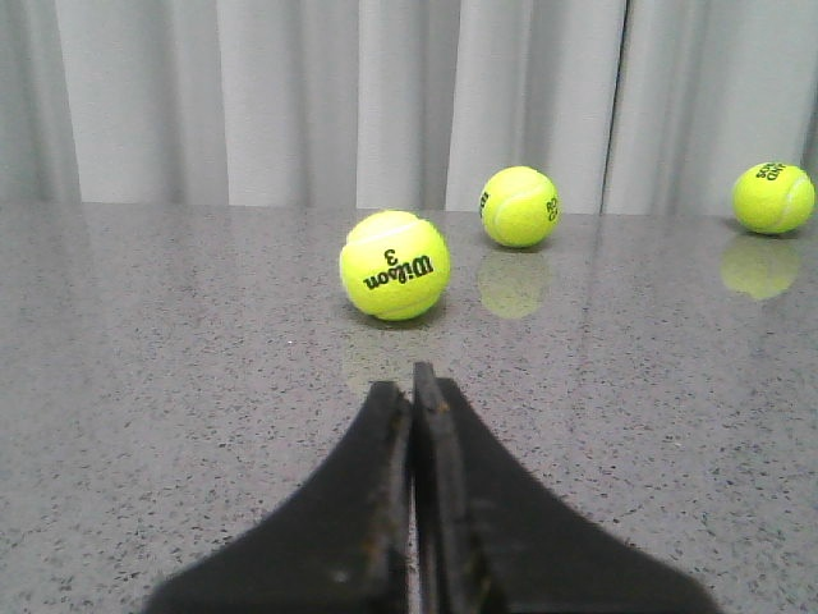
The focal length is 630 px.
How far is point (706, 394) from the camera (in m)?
0.313
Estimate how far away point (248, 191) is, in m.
0.659
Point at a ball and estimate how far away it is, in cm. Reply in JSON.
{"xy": [393, 262], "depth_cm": 36.5}
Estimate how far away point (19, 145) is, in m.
0.656
